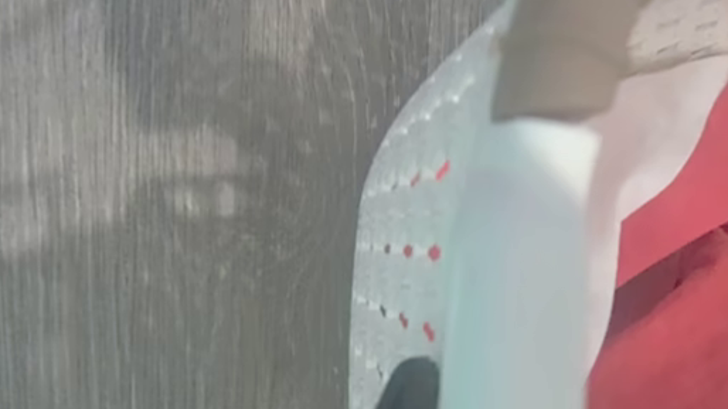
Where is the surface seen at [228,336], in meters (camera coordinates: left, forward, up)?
(0.042, 0.227, -0.042)

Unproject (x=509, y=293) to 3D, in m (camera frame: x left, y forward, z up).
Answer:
(-0.013, 0.064, -0.008)

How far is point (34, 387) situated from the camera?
0.719 ft

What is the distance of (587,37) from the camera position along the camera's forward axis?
0.068 metres

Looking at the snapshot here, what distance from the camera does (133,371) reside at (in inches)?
8.78

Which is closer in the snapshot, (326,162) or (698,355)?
(698,355)

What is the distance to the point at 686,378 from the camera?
0.158 m

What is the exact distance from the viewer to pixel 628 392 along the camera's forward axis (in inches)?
6.35

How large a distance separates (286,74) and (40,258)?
90 millimetres

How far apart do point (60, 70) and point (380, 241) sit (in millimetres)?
107

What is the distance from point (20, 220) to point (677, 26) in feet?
0.614

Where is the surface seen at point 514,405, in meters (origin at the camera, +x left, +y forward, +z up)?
(-0.014, 0.061, -0.018)

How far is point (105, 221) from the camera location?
22.2 cm

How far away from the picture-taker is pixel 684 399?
0.156 metres

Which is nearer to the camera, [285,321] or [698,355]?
[698,355]

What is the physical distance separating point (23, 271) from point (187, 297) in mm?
45

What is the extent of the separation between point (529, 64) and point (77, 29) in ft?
0.599

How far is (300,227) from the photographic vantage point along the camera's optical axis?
230 millimetres

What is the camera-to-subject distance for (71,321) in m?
0.220
